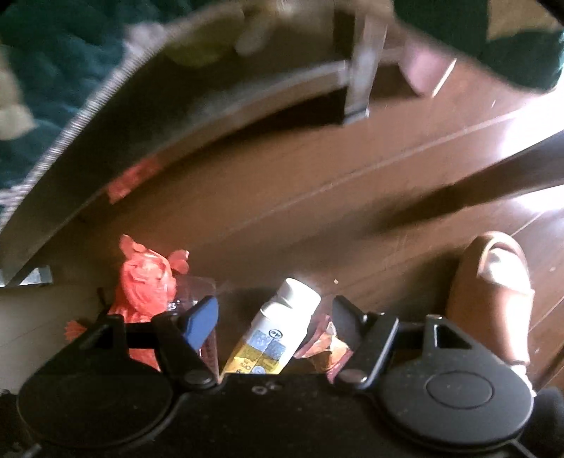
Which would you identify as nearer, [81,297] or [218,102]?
[218,102]

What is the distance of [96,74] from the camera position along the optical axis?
9.4cm

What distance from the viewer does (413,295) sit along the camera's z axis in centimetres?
25.4

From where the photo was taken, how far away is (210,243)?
0.291 metres

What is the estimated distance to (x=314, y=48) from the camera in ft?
0.578

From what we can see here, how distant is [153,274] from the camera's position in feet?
0.844

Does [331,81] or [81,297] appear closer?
[331,81]

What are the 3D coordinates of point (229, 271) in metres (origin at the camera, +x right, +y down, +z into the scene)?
(-0.052, 0.035, 0.286)

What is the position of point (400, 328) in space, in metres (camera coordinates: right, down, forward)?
(0.044, 0.031, 0.081)

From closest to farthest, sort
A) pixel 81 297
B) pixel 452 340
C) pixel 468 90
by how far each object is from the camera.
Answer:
1. pixel 452 340
2. pixel 468 90
3. pixel 81 297

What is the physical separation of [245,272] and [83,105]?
225 millimetres

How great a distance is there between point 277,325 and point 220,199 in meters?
0.152

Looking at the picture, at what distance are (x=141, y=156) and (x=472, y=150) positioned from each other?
1.211 feet

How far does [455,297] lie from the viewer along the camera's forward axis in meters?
0.231

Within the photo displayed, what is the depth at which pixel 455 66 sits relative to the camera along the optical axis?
24.7cm

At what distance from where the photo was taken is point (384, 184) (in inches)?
10.36

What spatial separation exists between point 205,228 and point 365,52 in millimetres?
244

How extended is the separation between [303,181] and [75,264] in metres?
0.369

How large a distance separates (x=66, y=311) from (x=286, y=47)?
0.498 metres

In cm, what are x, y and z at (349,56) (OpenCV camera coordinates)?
(6.0, -15.1, 17.2)

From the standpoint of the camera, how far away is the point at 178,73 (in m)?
0.177

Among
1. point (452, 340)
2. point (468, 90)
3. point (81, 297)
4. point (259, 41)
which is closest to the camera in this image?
point (452, 340)

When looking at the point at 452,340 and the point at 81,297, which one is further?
the point at 81,297
